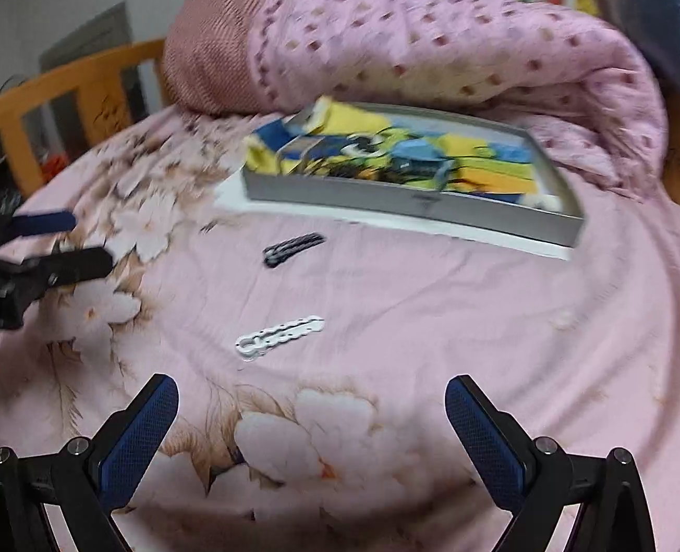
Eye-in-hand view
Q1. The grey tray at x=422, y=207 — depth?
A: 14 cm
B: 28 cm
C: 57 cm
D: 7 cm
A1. B

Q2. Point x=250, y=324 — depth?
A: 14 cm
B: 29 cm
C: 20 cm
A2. C

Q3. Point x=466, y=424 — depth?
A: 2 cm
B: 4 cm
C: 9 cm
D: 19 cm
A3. C

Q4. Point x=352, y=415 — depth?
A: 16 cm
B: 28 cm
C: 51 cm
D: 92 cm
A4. A

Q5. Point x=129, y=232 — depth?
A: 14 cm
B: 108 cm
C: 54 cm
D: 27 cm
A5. D

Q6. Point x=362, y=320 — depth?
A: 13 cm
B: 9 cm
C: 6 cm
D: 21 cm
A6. D

